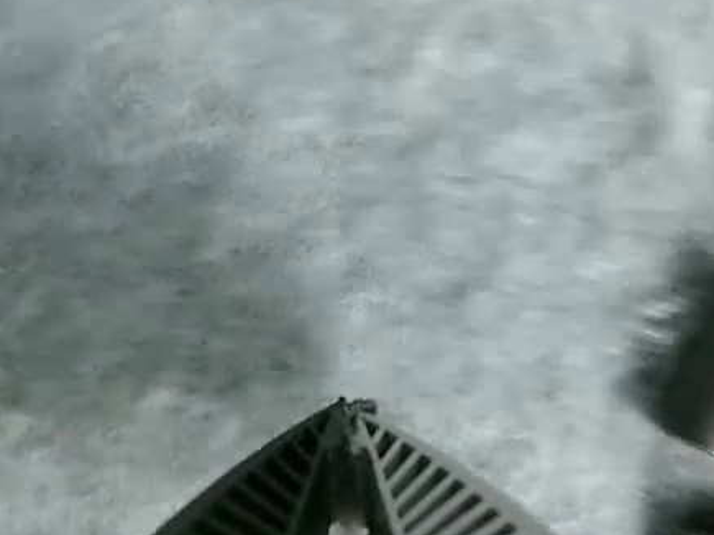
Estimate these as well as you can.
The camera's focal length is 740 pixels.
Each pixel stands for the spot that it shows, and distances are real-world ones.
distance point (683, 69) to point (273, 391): 9.9 centimetres.
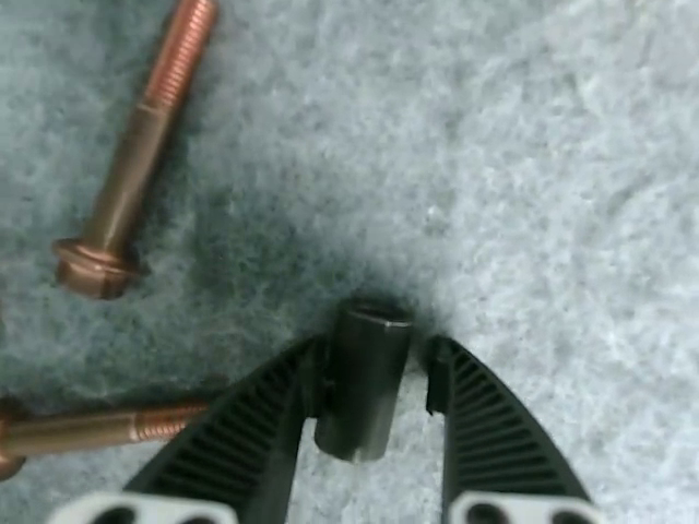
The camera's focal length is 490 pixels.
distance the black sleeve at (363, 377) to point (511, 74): 7.3 centimetres.
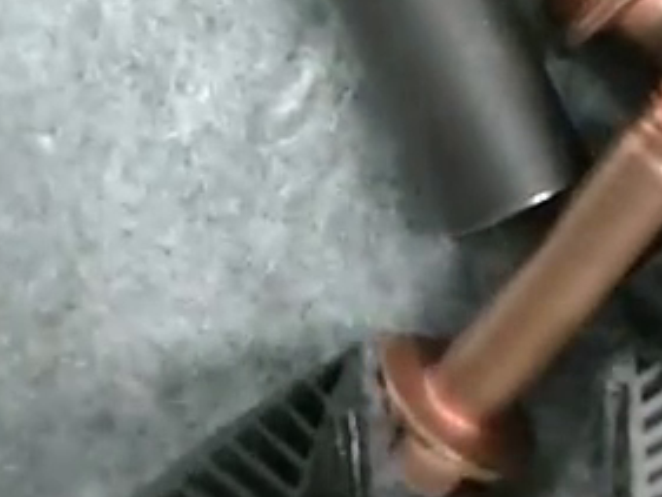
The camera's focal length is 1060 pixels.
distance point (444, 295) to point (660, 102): 3.6 centimetres.
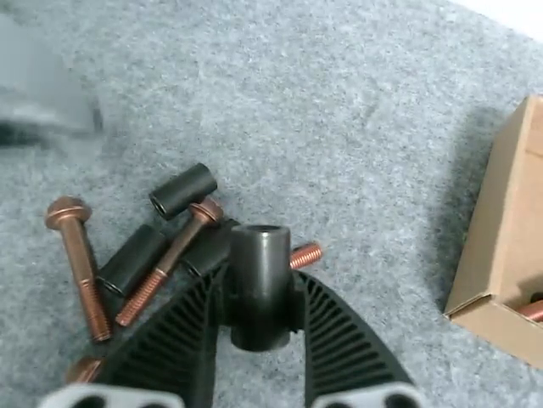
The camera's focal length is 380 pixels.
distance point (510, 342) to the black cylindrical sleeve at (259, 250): 15.1 centimetres.
